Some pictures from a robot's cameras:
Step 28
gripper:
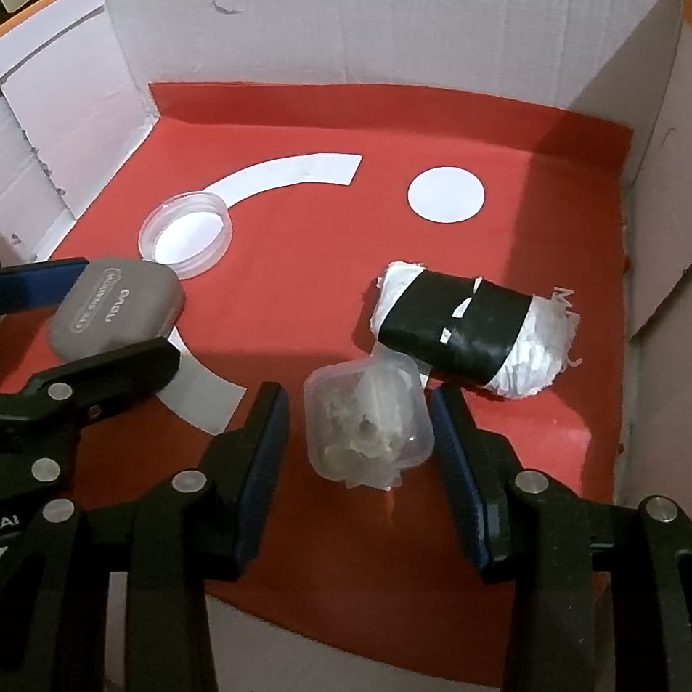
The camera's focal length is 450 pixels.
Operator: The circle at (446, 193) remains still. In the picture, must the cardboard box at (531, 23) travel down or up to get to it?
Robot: down
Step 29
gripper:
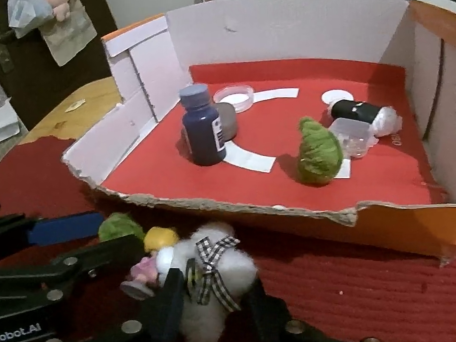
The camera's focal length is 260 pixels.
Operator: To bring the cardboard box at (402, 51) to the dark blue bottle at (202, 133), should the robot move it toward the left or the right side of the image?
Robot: left
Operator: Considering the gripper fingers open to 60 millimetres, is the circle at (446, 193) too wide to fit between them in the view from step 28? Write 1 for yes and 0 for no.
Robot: 0
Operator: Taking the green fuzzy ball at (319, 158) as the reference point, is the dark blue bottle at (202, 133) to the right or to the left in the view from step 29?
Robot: left
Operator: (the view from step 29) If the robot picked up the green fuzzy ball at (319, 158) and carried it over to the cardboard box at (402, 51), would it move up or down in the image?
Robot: up
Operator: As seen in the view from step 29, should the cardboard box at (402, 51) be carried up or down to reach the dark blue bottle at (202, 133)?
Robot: down
